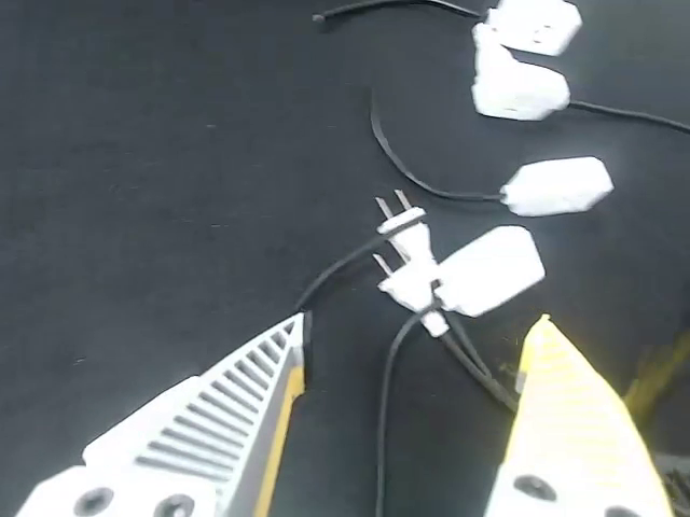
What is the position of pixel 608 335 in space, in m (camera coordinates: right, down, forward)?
(0.157, 0.047, 0.281)

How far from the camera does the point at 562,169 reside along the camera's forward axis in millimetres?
285

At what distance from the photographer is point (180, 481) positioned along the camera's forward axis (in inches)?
2.86

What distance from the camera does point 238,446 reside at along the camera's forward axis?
0.09 meters

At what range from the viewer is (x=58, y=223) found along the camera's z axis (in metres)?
0.23

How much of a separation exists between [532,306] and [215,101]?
211mm

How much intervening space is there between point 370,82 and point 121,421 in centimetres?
23.2

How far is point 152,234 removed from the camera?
0.789 feet

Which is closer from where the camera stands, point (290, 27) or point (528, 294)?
point (528, 294)

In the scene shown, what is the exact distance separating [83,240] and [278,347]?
159 millimetres

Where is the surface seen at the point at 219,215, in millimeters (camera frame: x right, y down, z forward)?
(-58, -19, 252)

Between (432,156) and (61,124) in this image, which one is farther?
(432,156)

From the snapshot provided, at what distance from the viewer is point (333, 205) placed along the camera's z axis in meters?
0.27

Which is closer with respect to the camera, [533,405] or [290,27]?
[533,405]

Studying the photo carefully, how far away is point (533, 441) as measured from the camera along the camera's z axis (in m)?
0.08

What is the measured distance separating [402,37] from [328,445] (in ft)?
0.84

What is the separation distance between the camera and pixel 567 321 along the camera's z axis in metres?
0.28
